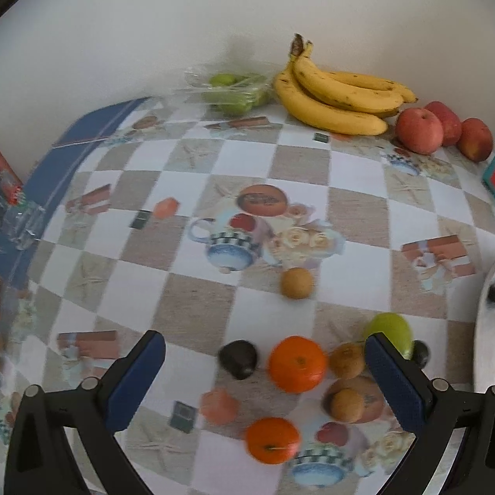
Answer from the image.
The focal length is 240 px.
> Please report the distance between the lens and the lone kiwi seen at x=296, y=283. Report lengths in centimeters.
18.0 cm
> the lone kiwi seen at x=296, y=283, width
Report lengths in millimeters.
27 mm
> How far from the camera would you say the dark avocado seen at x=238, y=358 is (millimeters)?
156 mm
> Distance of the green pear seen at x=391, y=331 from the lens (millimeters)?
146 mm
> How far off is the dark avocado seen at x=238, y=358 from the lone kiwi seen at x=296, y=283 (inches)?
2.8 in
